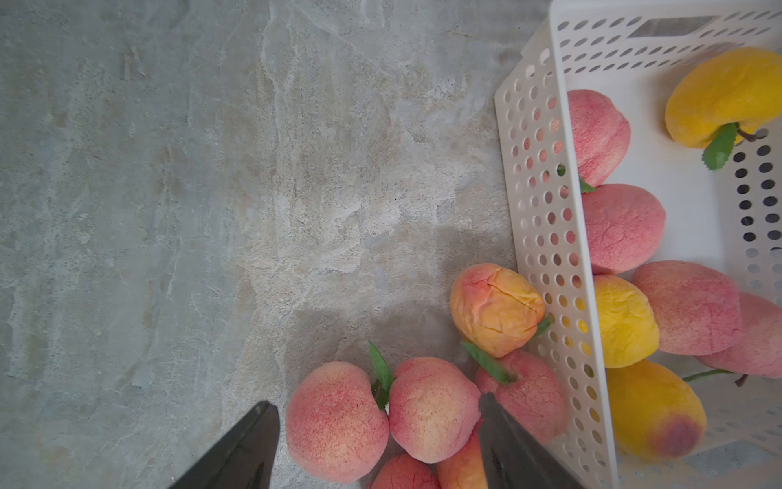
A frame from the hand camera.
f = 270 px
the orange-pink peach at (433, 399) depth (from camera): 0.18 metres
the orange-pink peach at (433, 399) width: 0.06 metres
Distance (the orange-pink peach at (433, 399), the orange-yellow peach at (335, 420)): 0.06 metres
